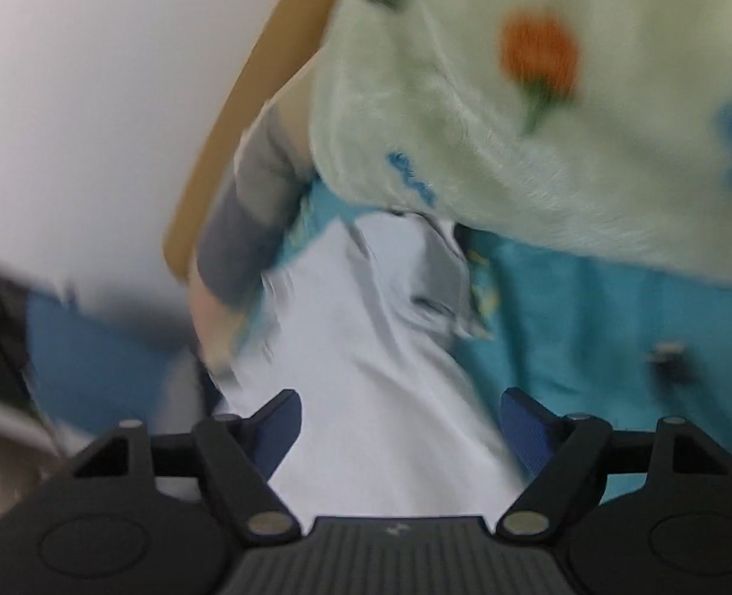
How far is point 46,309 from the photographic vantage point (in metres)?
0.965

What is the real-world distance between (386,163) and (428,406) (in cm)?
15.6

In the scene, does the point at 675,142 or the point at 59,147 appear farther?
the point at 59,147

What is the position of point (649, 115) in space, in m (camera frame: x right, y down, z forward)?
(0.091, -0.060, 0.112)

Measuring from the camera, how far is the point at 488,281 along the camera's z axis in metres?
0.278

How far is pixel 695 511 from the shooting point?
0.048 m

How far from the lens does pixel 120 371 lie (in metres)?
1.116

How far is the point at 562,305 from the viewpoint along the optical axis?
230 mm

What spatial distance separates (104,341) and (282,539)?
3.991ft

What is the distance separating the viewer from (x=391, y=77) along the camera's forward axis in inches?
9.03

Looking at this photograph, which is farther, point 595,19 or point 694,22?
point 595,19

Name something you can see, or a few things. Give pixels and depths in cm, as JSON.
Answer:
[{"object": "teal sheet", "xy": [628, 329], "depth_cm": 19.4}]

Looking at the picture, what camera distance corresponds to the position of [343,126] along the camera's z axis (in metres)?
0.282

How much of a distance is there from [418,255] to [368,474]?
6.07 inches

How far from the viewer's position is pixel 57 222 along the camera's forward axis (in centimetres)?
102.1

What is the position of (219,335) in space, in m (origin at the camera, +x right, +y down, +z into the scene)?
(-0.256, 0.065, 0.733)

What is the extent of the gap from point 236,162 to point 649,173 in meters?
0.652

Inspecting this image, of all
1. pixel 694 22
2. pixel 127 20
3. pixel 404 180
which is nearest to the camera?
pixel 694 22
